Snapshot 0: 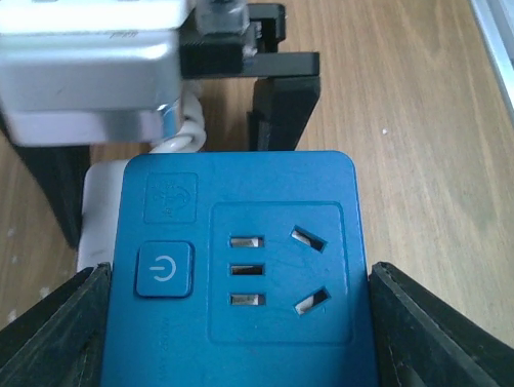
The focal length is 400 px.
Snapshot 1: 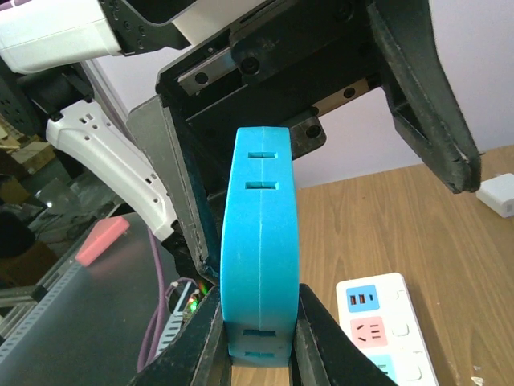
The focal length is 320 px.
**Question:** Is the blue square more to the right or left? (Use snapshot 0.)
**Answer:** left

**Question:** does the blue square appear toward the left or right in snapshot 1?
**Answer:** right

